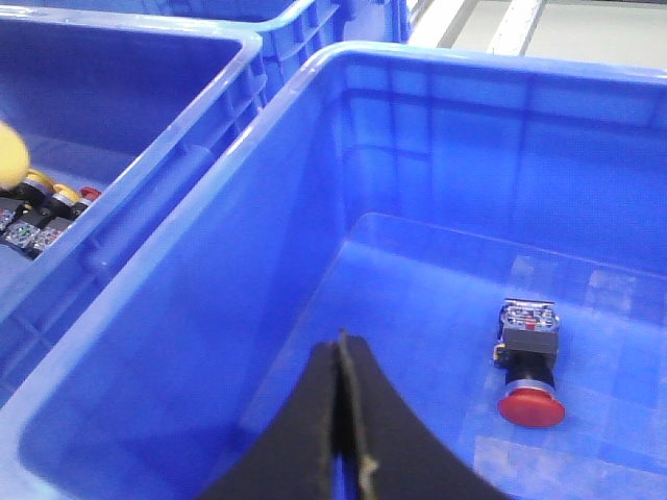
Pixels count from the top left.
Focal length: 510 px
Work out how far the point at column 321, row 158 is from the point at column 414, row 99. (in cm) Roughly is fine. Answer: Straight line: 7 centimetres.
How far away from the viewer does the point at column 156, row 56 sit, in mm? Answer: It's roughly 418 millimetres from the lens.
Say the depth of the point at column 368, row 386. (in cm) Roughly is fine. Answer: 9 centimetres or so.
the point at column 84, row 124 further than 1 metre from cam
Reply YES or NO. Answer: NO
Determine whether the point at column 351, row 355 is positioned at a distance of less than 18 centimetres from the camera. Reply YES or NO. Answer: YES
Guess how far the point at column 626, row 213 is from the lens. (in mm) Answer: The point at column 626, row 213 sits about 331 millimetres away.
